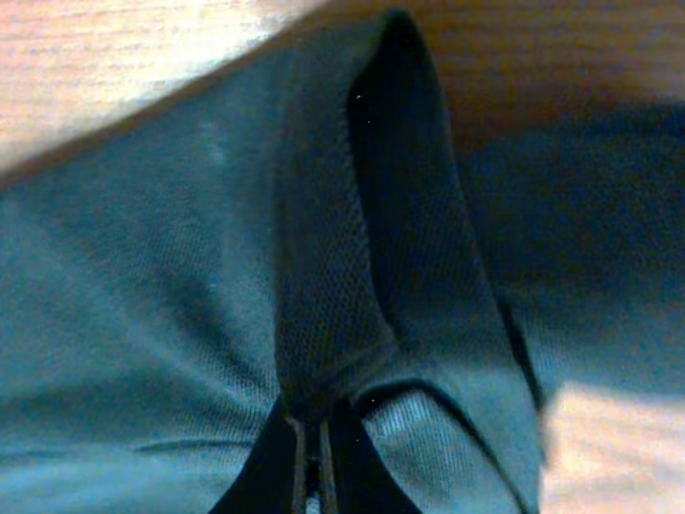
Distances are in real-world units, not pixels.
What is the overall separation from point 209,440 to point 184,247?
0.070 meters

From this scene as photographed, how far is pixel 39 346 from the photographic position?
0.149 metres

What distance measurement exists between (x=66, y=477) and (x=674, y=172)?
218 millimetres

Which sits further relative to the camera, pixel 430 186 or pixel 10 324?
pixel 10 324

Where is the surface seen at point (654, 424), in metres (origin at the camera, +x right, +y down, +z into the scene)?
(0.091, 0.049, 0.141)

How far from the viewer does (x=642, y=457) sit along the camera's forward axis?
149 mm

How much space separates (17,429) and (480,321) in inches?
6.69

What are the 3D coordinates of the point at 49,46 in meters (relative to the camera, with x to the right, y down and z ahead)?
(-0.068, -0.049, 0.102)

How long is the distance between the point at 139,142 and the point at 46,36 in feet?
0.098

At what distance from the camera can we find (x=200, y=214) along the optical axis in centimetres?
12.1

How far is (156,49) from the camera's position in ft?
0.328

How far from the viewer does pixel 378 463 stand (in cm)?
6.4

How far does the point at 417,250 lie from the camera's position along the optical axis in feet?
0.374

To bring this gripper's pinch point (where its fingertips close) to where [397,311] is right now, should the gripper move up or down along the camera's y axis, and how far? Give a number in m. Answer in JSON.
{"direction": "up", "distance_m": 0.021}

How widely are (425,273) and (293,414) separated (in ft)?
0.170

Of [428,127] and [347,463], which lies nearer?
[347,463]

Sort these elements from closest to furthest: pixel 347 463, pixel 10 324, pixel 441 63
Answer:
pixel 347 463
pixel 441 63
pixel 10 324

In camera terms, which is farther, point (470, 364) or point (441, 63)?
point (470, 364)

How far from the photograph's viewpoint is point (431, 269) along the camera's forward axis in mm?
115

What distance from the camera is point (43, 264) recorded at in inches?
5.31

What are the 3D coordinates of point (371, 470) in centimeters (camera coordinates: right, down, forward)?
(0.4, 2.8, 6.2)

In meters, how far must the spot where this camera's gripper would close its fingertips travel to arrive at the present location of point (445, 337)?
0.045

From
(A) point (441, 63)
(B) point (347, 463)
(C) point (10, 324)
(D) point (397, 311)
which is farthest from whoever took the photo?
(C) point (10, 324)

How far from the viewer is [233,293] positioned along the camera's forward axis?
5.12 inches

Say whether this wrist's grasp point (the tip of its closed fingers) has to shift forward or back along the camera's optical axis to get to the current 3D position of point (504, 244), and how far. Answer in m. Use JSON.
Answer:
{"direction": "forward", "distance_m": 0.021}

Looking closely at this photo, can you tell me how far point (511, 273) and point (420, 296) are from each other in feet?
0.076

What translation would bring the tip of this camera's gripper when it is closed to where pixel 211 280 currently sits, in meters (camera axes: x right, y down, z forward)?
(-0.030, -0.028, 0.035)
